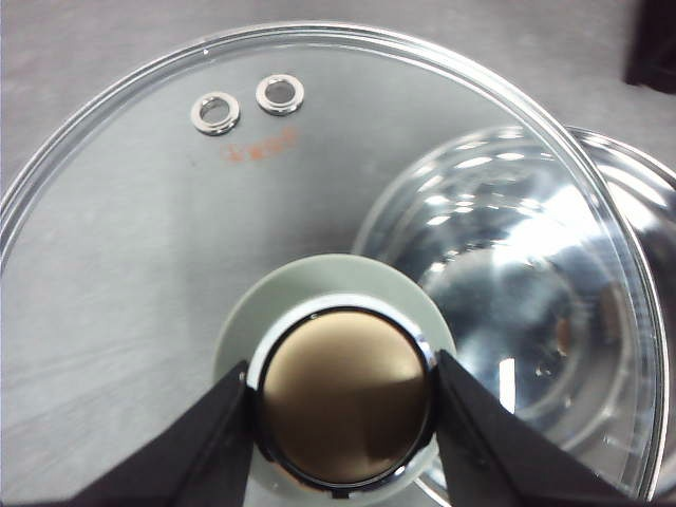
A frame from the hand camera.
Out of the spot at pixel x=276, y=294 and the spot at pixel x=134, y=462, closest to the camera is the spot at pixel x=134, y=462.
The distance from the camera to the spot at pixel x=579, y=71 is 47.7 cm.
The spot at pixel x=504, y=400 sits deeper in the scene than the spot at pixel x=110, y=121, by 20.3 cm.
From the look of it, the spot at pixel x=5, y=135 is 44.8 cm from the camera.
The actual distance between the spot at pixel x=5, y=135 and the spot at pixel x=502, y=301 is close to 46.7 cm.
The spot at pixel x=502, y=301 appears at a camera distance of 35.3 cm.
The real-world distance between the spot at pixel x=110, y=121 and the spot at pixel x=579, y=71 is approximately 46.0 cm.
